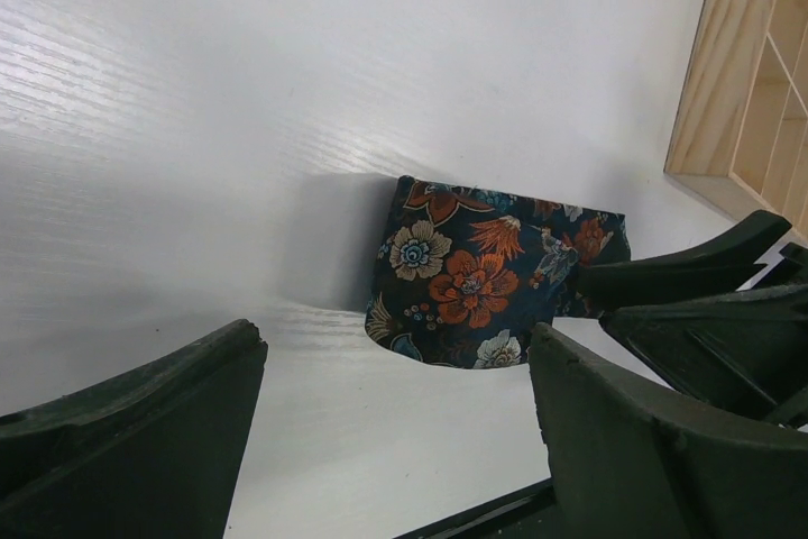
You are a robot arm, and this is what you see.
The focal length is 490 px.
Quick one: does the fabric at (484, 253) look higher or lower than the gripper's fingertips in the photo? The fabric at (484, 253) is higher in the photo.
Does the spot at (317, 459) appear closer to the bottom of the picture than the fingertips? Yes.
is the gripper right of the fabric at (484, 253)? No.
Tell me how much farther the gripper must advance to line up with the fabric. Still 3.5 centimetres.
